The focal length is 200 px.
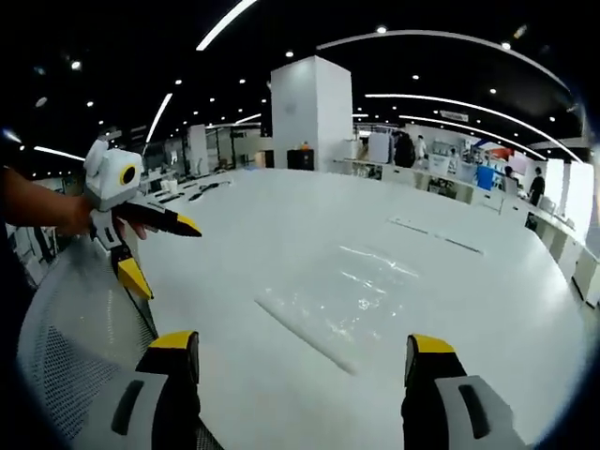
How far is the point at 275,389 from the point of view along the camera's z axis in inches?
5.99

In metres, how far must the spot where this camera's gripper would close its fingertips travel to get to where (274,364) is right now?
0.10

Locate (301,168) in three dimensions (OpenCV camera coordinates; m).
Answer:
(0.003, -1.181, 3.086)

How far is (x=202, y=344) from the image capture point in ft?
0.64

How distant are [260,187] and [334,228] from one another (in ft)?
1.96

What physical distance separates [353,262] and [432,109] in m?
6.66

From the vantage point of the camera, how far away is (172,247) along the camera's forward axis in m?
0.41

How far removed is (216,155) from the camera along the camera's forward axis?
222.23 inches

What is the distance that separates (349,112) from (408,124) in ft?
9.82

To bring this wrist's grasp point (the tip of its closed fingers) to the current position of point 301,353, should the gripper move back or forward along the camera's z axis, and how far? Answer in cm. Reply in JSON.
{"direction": "forward", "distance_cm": 6.5}

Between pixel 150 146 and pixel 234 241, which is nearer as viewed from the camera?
pixel 234 241

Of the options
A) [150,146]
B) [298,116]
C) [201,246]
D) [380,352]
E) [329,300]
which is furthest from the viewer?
[150,146]

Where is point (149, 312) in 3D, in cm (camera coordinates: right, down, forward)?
(-23.8, 11.4, 22.7)

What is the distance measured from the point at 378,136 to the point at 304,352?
3.10 m

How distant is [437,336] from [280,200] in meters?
0.67

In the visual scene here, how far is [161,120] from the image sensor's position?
153.44 inches

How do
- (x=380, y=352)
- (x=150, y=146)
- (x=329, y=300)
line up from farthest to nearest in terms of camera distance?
(x=150, y=146) > (x=329, y=300) > (x=380, y=352)

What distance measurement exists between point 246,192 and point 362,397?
0.89 m

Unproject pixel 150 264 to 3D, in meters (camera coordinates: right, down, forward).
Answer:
(-0.334, 0.054, 0.342)

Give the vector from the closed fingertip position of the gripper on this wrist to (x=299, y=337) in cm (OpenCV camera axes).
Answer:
(-1.3, 5.9, 8.7)

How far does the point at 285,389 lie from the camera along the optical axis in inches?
6.00

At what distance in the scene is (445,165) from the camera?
6.453 feet

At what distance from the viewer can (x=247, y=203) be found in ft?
2.32

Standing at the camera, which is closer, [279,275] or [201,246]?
[279,275]

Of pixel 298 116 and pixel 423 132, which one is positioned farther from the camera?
pixel 423 132

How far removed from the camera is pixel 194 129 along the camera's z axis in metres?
4.90

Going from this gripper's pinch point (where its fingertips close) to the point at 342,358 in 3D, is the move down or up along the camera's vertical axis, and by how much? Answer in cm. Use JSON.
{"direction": "down", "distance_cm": 7.4}
